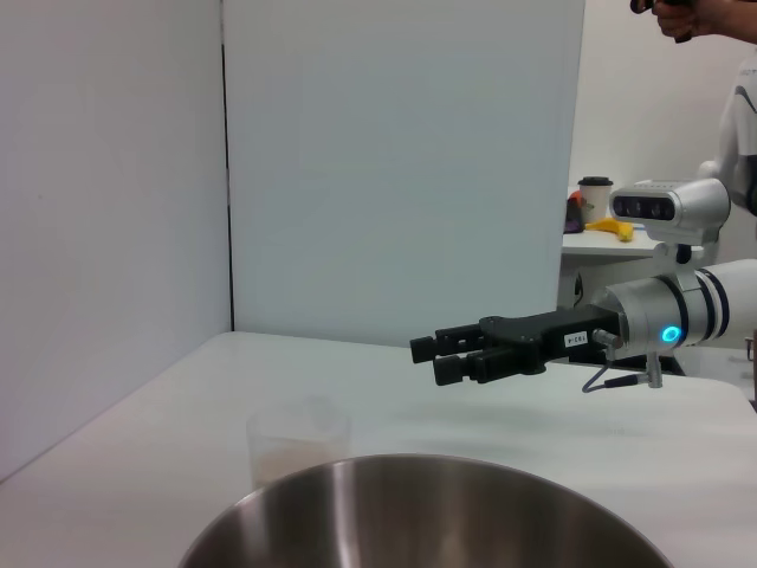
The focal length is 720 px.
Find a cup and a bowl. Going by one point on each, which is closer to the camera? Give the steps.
Cup: pixel (296, 444), depth ~ 47.2 cm
Bowl: pixel (438, 509), depth ~ 42.6 cm
Depths: 42.6 < 47.2
Closer: bowl
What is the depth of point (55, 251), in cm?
59.3
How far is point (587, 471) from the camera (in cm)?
58.3
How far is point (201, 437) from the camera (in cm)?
63.8
